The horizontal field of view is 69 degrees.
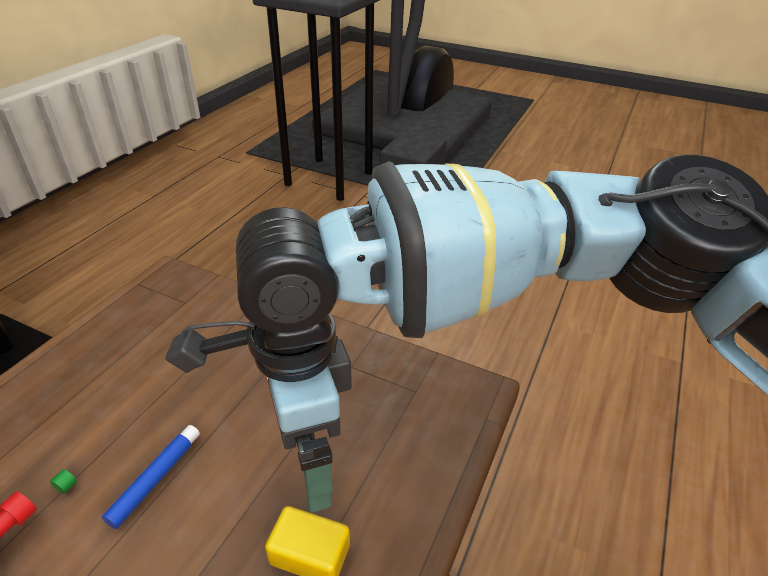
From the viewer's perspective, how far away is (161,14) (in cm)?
330.7

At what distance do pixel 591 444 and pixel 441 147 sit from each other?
1756 mm

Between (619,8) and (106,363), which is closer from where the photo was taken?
(106,363)

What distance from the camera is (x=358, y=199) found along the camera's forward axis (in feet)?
9.60

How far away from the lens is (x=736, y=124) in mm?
3826

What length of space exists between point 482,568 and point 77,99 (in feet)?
8.63

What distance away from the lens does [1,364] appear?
1915 millimetres

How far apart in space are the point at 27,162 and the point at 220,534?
7.887ft

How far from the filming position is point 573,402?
1909mm

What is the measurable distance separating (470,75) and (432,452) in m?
4.19

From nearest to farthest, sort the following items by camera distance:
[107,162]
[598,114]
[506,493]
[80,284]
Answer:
1. [506,493]
2. [80,284]
3. [107,162]
4. [598,114]

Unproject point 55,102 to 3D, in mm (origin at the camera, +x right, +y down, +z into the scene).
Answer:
(-1515, -855, 2571)

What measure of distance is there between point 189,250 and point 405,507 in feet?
6.76

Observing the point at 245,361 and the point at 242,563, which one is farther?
the point at 245,361

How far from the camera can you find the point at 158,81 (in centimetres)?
307.0

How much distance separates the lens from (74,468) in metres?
0.79

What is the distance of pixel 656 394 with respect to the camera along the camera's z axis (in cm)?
194.5

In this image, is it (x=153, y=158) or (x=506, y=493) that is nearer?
(x=506, y=493)

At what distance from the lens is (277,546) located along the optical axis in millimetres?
659

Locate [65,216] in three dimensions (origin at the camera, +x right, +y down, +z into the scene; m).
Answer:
(-1.562, -0.351, 2.734)

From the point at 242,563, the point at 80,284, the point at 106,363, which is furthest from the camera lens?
the point at 80,284

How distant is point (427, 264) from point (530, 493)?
1476 millimetres

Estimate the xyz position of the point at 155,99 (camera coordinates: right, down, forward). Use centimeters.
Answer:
(-126.5, -104.4, 308.8)
